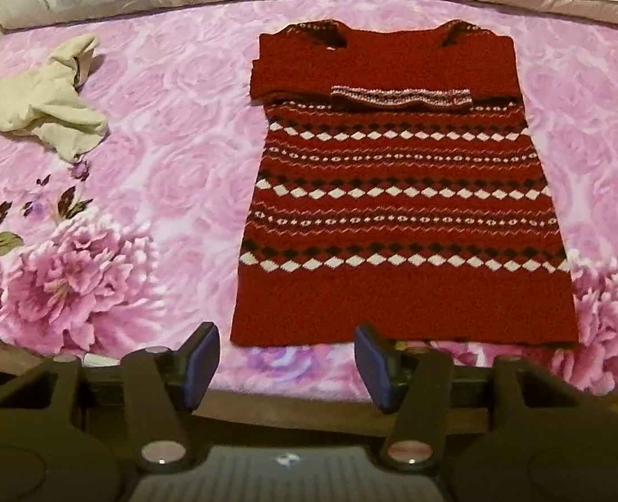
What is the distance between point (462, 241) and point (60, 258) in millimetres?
538

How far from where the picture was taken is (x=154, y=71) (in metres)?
0.692

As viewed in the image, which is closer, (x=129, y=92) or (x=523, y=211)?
(x=523, y=211)

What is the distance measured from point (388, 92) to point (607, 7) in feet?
2.092

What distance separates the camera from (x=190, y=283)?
49.1 cm

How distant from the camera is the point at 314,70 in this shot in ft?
1.999

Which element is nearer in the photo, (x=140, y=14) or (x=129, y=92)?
(x=129, y=92)

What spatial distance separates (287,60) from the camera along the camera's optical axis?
2.046 feet

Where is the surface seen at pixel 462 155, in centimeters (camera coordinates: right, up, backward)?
(21.1, 12.8, -53.9)

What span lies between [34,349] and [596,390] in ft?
2.351

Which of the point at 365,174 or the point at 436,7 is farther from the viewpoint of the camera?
the point at 436,7

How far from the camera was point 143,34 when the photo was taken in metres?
0.752

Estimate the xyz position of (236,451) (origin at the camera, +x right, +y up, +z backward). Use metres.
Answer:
(-0.012, -0.033, -0.063)

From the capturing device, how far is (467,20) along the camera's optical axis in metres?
0.694

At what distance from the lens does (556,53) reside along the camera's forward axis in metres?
0.649

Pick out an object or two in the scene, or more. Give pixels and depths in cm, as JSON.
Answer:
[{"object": "red patterned sweater", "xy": [400, 220], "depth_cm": 50.1}, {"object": "crumpled beige garment", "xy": [39, 101], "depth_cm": 57.1}]

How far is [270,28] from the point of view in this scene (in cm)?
71.6

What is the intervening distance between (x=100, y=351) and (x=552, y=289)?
55.1 cm
